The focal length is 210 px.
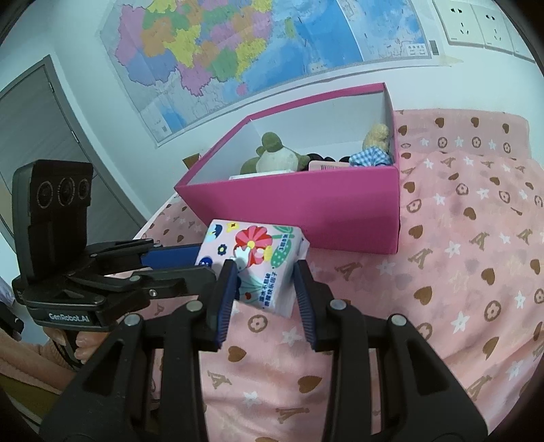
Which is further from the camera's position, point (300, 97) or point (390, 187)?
point (300, 97)

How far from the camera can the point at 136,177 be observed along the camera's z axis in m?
1.00

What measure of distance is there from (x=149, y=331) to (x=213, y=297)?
1.26 inches

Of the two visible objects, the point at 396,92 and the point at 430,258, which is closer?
the point at 430,258

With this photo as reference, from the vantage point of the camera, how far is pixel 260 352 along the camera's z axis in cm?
15.7

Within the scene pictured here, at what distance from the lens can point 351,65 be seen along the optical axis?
274 mm

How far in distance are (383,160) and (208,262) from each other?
0.627ft

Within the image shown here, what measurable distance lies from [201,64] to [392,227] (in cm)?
51.3

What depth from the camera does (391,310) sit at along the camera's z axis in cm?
13.4

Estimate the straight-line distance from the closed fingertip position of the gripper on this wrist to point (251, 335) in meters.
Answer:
0.09

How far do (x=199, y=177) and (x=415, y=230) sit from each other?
12.24 inches

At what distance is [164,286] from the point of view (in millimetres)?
110

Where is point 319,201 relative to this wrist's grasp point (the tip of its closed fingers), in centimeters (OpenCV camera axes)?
(4.3, -4.9, 4.1)

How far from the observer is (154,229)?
1.484 feet

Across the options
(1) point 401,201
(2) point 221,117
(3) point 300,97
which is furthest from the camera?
(2) point 221,117

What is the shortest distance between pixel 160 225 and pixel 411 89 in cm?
59.3

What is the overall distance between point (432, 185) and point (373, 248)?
0.432 ft

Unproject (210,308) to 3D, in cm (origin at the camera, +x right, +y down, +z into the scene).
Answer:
(-2.2, 3.7, 7.6)

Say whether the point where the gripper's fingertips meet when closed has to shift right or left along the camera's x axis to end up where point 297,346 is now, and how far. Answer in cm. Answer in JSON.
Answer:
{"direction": "right", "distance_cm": 2.6}

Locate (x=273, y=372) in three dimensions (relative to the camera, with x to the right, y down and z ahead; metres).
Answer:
(0.007, 0.128, 0.137)

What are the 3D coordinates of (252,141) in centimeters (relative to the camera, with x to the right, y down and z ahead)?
(-2.6, -15.7, 42.3)

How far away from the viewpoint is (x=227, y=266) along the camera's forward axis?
10.7 centimetres

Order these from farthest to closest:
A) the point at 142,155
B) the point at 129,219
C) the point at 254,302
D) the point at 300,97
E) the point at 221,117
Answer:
the point at 129,219
the point at 142,155
the point at 221,117
the point at 300,97
the point at 254,302

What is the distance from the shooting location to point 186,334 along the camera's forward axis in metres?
0.06

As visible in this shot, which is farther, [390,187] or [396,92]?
[396,92]

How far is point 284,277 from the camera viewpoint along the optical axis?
10.9cm

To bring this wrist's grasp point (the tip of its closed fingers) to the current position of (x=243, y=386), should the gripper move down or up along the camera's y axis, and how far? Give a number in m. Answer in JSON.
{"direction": "down", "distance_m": 0.108}
